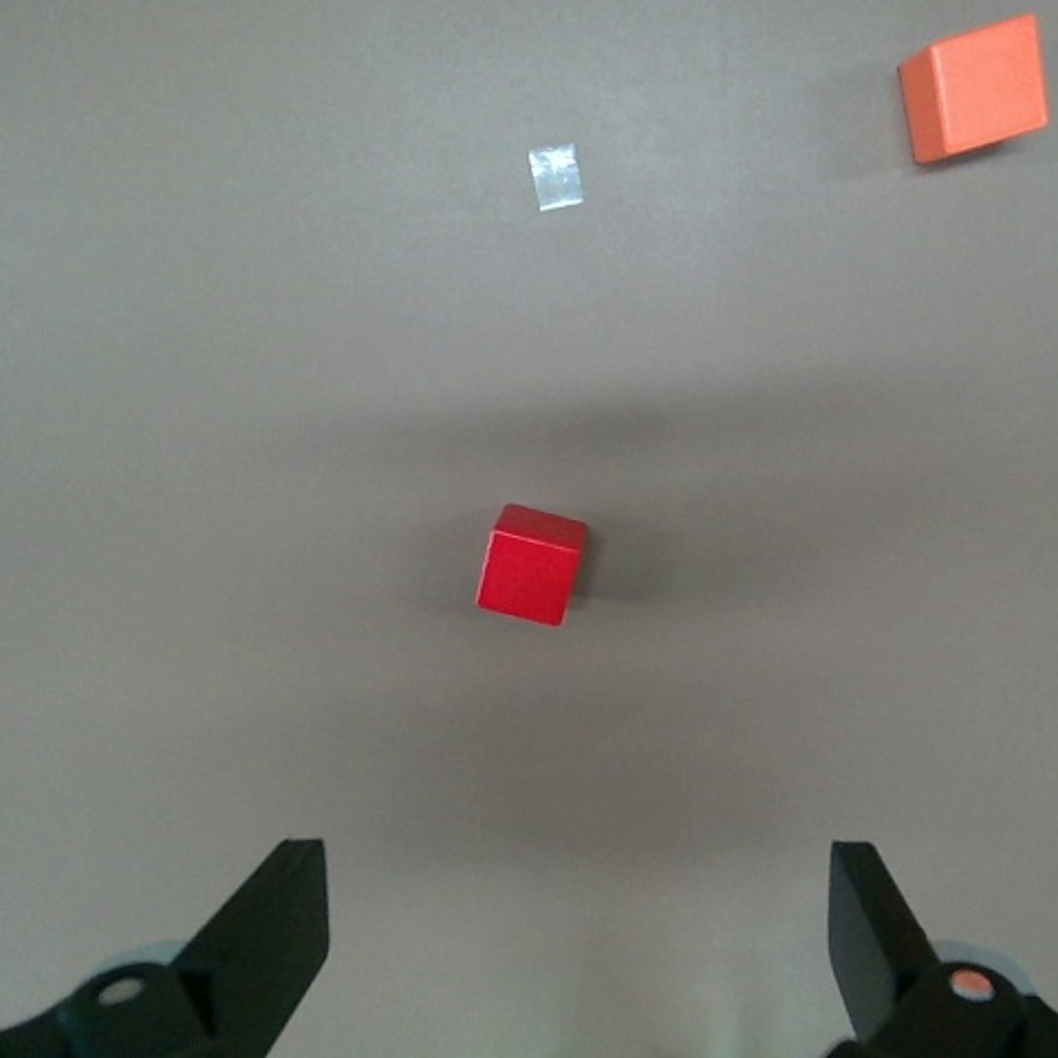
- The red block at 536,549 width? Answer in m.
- 0.048 metres
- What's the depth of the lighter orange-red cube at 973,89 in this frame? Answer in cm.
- 39.5 centimetres
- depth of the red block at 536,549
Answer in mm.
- 461 millimetres
